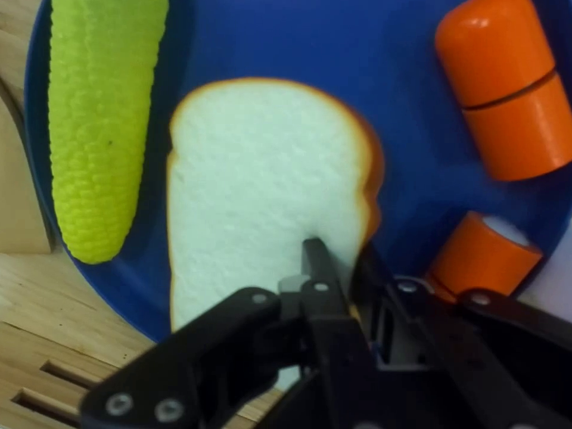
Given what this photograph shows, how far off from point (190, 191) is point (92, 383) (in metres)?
0.17

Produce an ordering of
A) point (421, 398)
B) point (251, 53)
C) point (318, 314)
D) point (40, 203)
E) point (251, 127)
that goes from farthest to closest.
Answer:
1. point (40, 203)
2. point (251, 53)
3. point (251, 127)
4. point (318, 314)
5. point (421, 398)

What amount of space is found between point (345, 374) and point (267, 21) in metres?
0.16

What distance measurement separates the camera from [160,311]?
0.837 ft

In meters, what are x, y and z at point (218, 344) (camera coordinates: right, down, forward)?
(-0.016, 0.030, 0.099)

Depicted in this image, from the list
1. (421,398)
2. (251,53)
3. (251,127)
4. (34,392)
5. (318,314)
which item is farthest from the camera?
(34,392)

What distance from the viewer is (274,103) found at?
0.16m

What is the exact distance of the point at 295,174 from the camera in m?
0.17

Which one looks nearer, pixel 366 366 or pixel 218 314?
pixel 366 366

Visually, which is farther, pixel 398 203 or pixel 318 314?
pixel 398 203

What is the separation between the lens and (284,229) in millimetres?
172

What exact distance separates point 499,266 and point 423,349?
0.335 feet

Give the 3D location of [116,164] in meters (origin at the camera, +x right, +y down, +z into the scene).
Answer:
(-0.076, -0.023, 0.193)

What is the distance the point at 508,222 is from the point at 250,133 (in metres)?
0.12

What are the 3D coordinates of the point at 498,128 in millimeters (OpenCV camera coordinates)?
(78, -32, 166)

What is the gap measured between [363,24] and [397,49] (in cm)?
1.8

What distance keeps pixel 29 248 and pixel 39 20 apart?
12.8 cm

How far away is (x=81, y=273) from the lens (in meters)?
0.23

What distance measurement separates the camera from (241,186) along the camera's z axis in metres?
0.17

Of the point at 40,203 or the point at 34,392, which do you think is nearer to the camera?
the point at 40,203

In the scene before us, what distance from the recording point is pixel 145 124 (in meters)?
0.20

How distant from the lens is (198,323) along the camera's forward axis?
107 mm

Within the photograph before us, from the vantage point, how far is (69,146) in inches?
7.15
